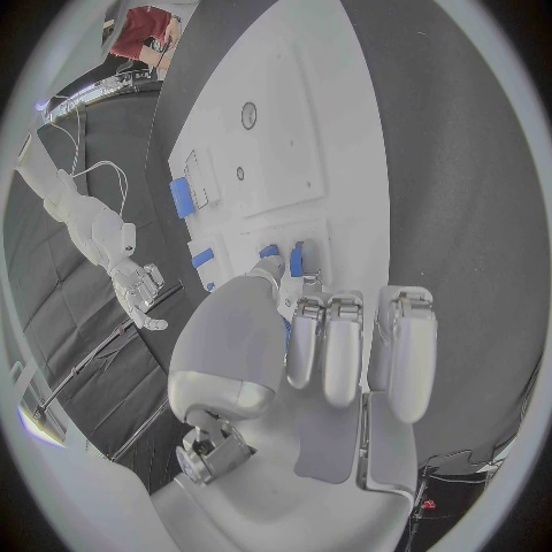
depth of pixel (185, 315)
(in inches) No need to be exact. Answer: 41 in
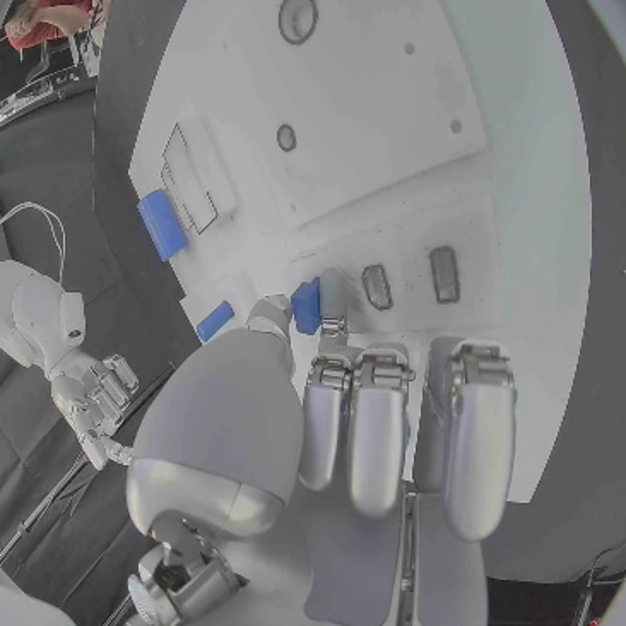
depth of pixel (173, 91)
(in inches) No need to be exact. Answer: 6 in
